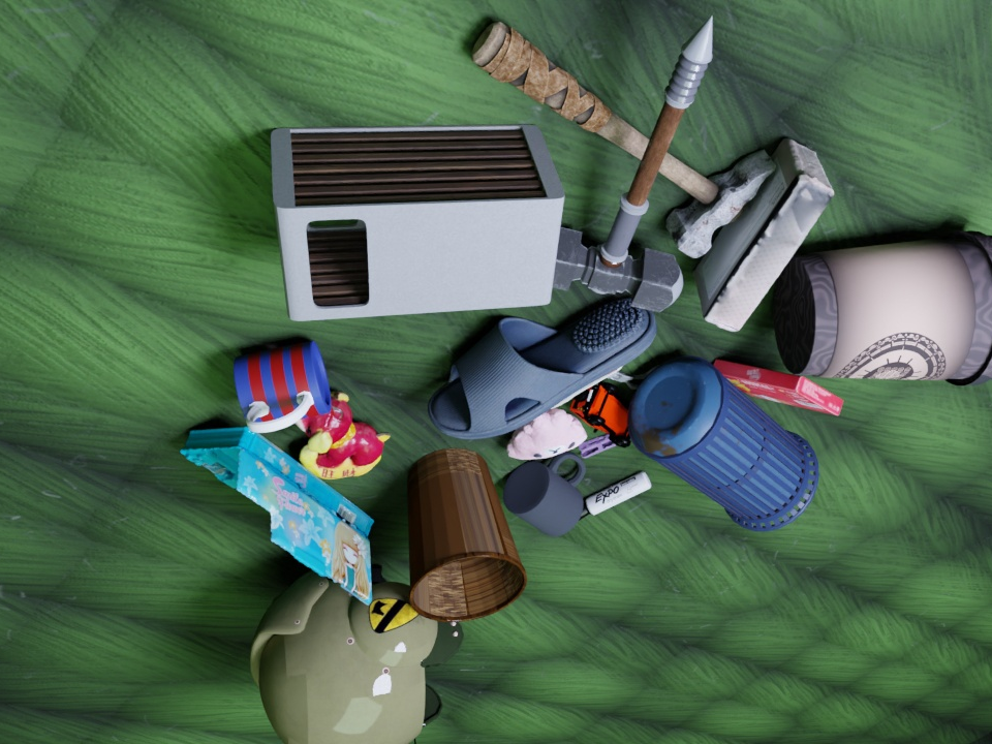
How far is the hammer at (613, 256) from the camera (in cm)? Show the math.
Edges: (702, 25), (665, 309)
Real span parallel to the image plane ≈ 24.9 cm
Apparent span = √((702 - 665)² + (309 - 25)²) = 286 px
Focal length ≈ 950 px
Distance from the camera = focal length × real span / apparent span = 950 × 24.9 / 286 = 82.7 cm
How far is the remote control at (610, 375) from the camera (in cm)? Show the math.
Edges: (550, 408), (624, 375)
Real span parallel to the image plane ≈ 9.0 cm
Apparent span = √((624 - 550)² + (408 - 375)²) = 81 px
Distance from the camera = focal length × real span / apparent span = 950 × 9.0 / 81 = 105.6 cm
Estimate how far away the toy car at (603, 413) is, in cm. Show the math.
Edges: (571, 400), (630, 443)
Real span parallel to the image plane ≈ 8.6 cm
Apparent span = √((630 - 571)² + (443 - 400)²) = 73 px
Distance from the camera = focal length × real span / apparent span = 950 × 8.6 / 73 = 111.9 cm
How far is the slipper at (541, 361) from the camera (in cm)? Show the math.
Edges: (438, 430), (645, 310)
Real span parallel to the image plane ≈ 25.1 cm
Apparent span = √((645 - 438)² + (430 - 310)²) = 239 px
Distance from the camera = focal length × real span / apparent span = 950 × 25.1 / 239 = 99.8 cm
